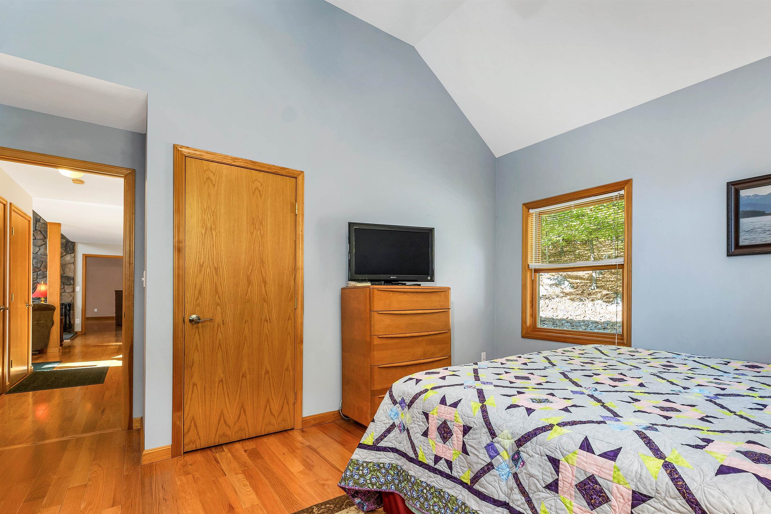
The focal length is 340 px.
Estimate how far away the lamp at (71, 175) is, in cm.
359.0
